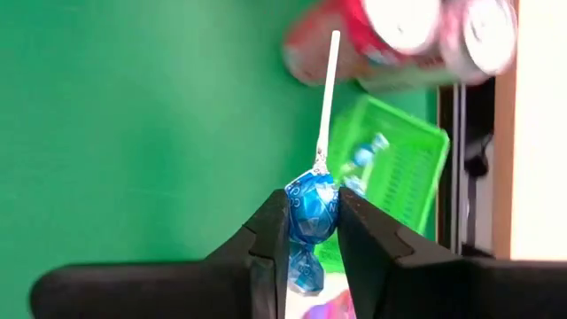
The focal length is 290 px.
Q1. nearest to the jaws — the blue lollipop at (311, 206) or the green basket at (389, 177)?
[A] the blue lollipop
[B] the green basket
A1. A

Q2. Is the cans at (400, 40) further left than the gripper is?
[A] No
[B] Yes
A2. A

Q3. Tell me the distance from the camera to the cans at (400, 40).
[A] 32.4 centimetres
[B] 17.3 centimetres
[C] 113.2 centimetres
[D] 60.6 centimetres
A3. B

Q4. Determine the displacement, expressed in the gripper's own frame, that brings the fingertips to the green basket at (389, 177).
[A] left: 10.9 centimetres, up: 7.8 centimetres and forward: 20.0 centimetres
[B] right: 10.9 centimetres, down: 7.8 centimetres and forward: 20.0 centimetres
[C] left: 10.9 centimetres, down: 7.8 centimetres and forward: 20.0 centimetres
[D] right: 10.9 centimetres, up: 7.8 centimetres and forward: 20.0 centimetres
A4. B

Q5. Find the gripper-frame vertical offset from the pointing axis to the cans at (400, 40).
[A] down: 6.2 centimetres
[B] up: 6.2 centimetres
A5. B

